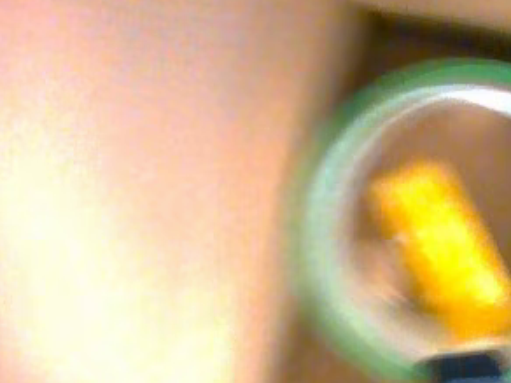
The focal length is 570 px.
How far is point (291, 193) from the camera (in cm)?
16.2
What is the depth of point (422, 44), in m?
0.187
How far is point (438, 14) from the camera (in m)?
0.160
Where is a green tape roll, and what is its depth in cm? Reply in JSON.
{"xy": [347, 137], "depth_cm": 15.8}
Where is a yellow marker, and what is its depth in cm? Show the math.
Location: (424, 212)
Endpoints: (401, 170), (492, 337)
Size in the image = √((492 − 401)² + (337 − 170)²) = 190 px
Real size ≈ 5.5 cm
Depth = focal length × real size ÷ size in the image = 570 × 5.5 ÷ 190 = 16.5 cm
